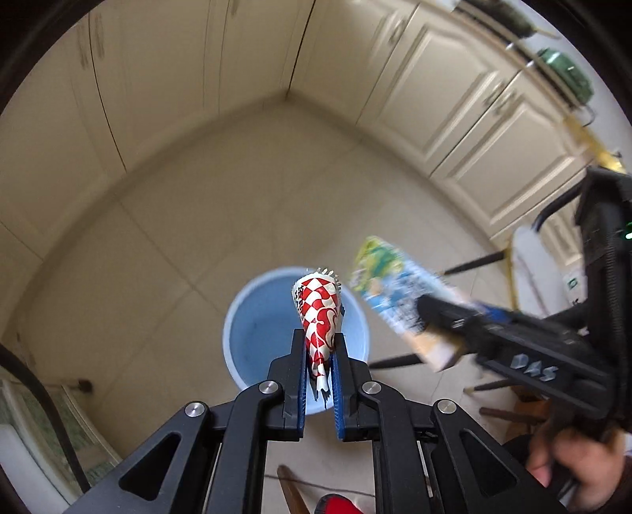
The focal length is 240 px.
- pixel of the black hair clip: Not in the image
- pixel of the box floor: Not in the image
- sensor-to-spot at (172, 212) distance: 74.9 cm
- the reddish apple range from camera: Not in the image
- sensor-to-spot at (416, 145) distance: 102.8 cm
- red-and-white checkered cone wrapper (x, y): (319, 316)
